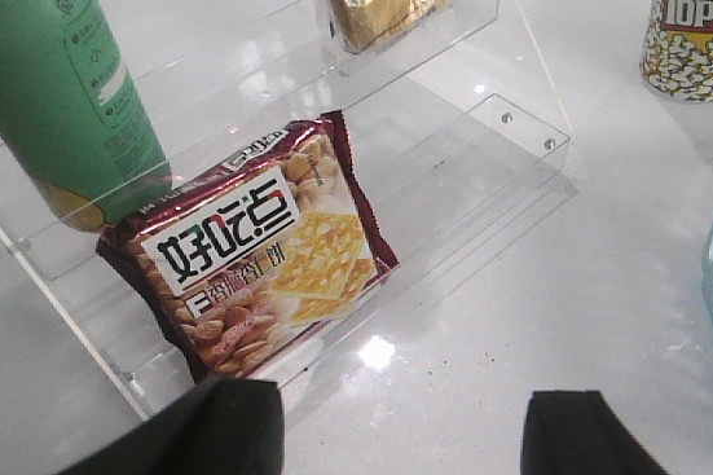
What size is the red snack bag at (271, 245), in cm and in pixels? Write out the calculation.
Actual size ≈ 13.6 cm
Opposite edges: (156, 314), (362, 192)
Apparent size = sqrt((362 - 156)^2 + (314 - 192)^2) = 239 px
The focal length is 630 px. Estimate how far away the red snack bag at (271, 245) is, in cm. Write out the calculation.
Depth = focal length * actual size / apparent size = 630 * 13.6 / 239 = 35.8 cm
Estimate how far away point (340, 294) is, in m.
0.40
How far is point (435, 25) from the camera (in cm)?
43.0
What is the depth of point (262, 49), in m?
0.61
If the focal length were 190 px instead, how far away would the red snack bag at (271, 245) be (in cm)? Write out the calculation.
Depth = focal length * actual size / apparent size = 190 * 13.6 / 239 = 10.8 cm
